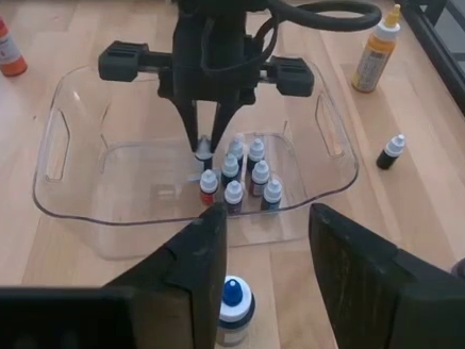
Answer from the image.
The lateral and vertical move bringing the gripper in line with the blue-capped bottle at (231, 303) is 0.5 in to the left and 4.3 in down.
The fingertips would draw even with the blue-capped bottle at (231, 303) after a forward move of 3.5 in.
